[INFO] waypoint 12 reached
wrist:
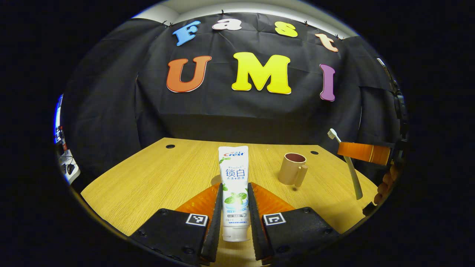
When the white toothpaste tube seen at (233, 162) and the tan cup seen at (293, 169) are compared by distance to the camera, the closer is the white toothpaste tube.
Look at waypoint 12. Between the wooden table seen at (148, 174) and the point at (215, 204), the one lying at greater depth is the wooden table seen at (148, 174).
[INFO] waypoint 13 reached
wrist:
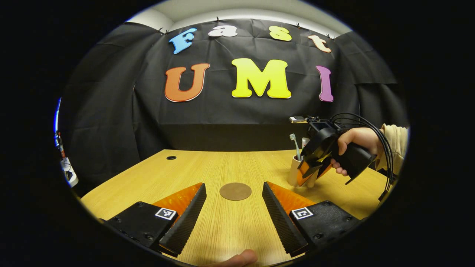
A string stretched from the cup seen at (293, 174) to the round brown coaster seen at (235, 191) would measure 18.1 cm.
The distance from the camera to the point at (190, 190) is 11.9 cm.
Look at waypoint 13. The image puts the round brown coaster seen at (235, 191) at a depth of 29.0 cm.
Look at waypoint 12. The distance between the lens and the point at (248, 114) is 62.7 cm.
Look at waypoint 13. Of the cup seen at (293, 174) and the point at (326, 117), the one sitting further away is the point at (326, 117).
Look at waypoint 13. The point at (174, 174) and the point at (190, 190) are 29.6 cm apart.
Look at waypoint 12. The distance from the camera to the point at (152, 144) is 54.9 cm.
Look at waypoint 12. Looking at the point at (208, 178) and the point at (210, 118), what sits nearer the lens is the point at (208, 178).
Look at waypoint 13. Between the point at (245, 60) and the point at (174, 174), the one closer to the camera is the point at (174, 174).
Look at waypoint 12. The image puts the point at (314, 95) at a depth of 56.3 cm.
